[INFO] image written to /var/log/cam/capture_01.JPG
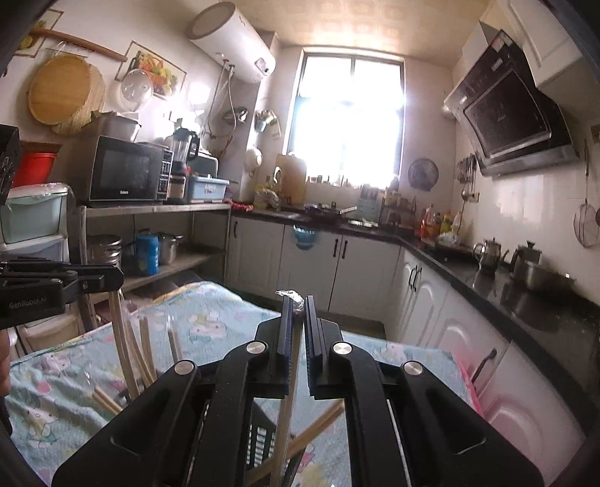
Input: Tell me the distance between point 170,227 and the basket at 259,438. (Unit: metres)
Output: approx 1.70 m
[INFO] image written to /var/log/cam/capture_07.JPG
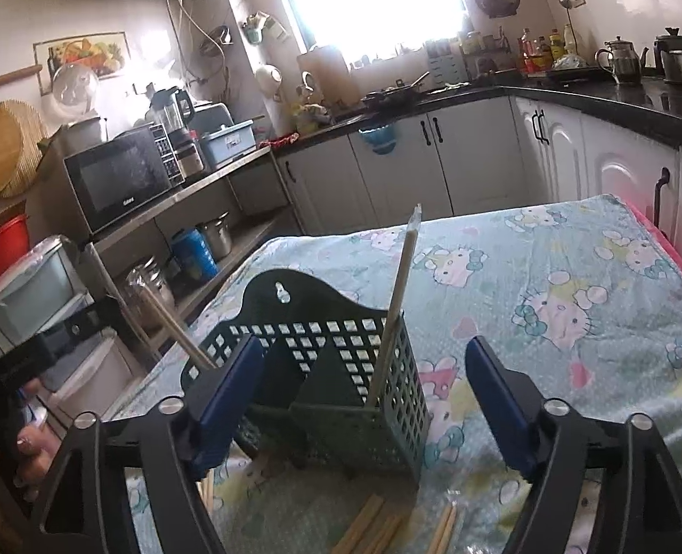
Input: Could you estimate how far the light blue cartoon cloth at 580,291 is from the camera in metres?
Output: About 0.30 m from the camera.
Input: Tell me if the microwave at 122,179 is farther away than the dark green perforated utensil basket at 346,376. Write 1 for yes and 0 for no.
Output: 1
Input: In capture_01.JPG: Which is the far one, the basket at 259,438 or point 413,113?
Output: It's point 413,113.
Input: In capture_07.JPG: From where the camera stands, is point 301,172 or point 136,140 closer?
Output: I'd say point 136,140.
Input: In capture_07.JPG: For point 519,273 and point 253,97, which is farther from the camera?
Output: Point 253,97, it's more distant.
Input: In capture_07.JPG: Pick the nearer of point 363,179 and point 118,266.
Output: Point 118,266.
